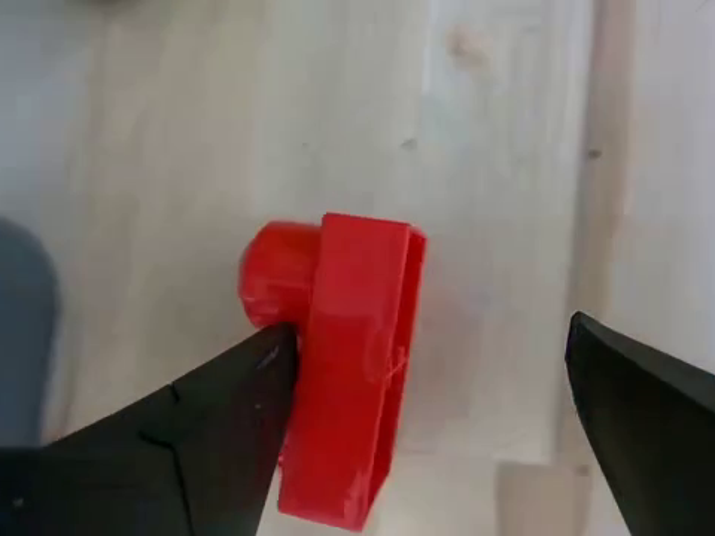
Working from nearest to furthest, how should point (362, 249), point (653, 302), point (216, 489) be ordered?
1. point (216, 489)
2. point (362, 249)
3. point (653, 302)

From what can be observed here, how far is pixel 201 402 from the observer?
0.231 feet

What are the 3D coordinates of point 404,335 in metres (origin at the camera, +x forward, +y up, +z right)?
(0.107, -0.015, 0.011)

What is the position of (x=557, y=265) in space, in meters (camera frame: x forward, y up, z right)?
(0.128, 0.001, 0.055)

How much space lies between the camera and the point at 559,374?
0.129 metres

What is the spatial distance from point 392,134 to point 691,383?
0.091 meters

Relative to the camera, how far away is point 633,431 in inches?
3.34

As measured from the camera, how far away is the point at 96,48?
0.456 ft

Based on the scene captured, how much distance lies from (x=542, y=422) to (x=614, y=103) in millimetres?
89

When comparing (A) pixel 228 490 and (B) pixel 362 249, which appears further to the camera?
(B) pixel 362 249

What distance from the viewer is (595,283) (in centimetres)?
12.7

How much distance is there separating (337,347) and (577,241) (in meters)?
0.074

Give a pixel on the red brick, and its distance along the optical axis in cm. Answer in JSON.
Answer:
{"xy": [338, 389], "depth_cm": 9.8}

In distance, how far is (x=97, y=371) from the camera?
5.66 inches

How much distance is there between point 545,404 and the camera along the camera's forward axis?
13.0 centimetres

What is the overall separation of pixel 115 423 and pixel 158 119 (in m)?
0.098

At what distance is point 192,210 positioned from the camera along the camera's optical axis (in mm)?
138
